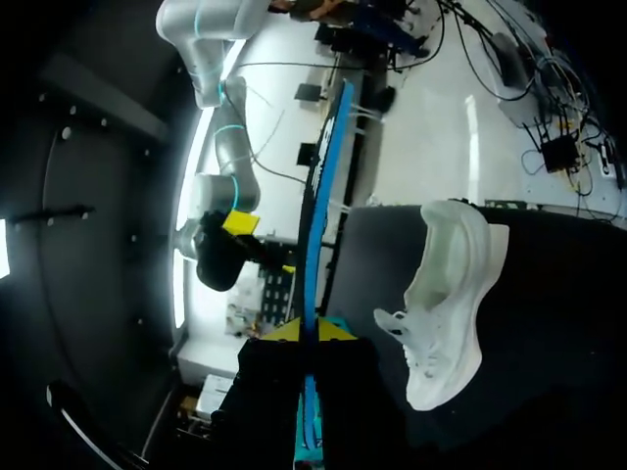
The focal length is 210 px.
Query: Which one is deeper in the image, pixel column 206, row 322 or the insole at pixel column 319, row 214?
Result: pixel column 206, row 322
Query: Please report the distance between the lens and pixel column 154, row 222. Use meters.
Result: 2.473
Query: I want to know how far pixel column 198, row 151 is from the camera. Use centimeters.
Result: 243.3
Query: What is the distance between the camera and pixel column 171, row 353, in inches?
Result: 104.3
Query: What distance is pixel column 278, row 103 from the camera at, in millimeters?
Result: 2720
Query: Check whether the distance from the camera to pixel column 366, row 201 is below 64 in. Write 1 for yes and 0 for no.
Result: 0
